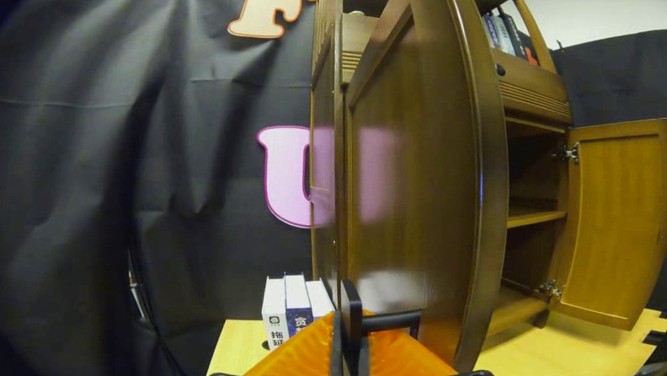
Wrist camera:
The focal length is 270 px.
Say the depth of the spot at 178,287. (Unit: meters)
Around 0.510 m.
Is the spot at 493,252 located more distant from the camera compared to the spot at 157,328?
No.
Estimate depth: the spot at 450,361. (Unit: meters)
Around 0.097 m.
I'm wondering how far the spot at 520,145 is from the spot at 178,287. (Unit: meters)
Around 0.940 m.
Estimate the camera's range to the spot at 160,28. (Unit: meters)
Around 0.422 m.
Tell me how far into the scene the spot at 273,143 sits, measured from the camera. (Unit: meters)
Around 0.665 m.
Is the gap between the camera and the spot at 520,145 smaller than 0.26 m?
No.
